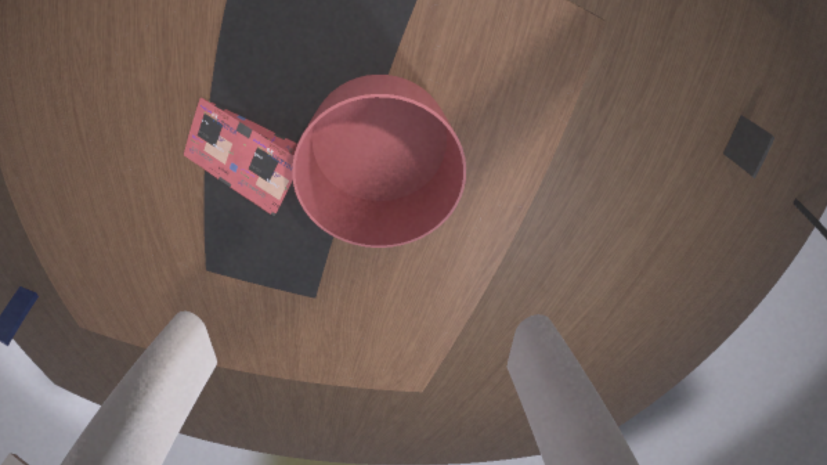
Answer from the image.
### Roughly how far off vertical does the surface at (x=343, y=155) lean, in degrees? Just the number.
90

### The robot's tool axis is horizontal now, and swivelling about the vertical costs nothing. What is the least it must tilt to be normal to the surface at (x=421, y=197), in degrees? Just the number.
1

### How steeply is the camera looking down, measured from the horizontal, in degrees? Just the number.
52

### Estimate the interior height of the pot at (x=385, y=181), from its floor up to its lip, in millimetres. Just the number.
104

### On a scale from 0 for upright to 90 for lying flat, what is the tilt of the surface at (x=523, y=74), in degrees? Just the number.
90

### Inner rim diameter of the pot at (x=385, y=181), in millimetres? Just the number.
185

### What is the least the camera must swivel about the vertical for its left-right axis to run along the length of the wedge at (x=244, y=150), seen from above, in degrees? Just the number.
35

